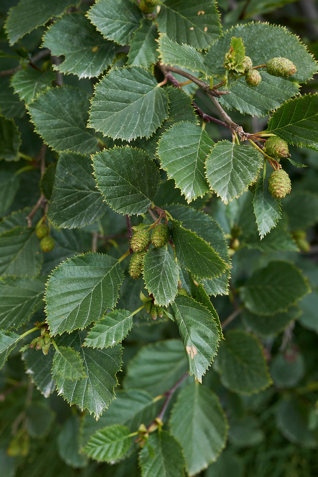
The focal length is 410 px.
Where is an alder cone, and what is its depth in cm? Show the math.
Location: (279, 184)
Endpoints: (279, 168), (279, 198)
Apparent size = 198 - 168 = 30 px
Actual size ≈ 1.5 cm
Depth = focal length × actual size / apparent size = 410 × 1.5 / 30 = 20.5 cm
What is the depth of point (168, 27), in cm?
27.0
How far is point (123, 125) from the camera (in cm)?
23.3
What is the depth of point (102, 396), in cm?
21.5
